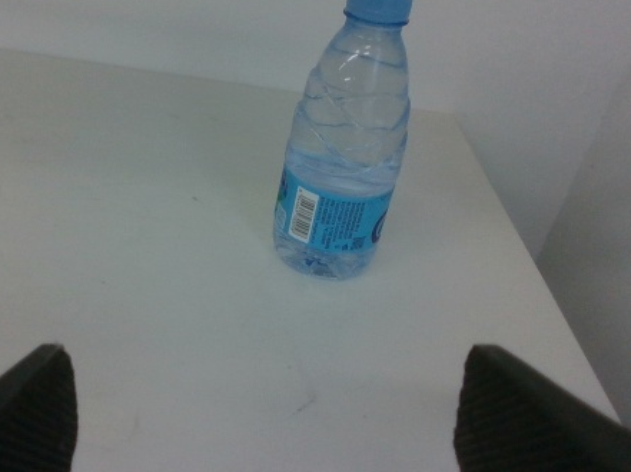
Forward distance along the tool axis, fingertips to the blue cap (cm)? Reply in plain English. It's 22.1 cm.
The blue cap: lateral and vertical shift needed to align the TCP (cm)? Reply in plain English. Jog 5.9 cm to the right and 5.7 cm up.
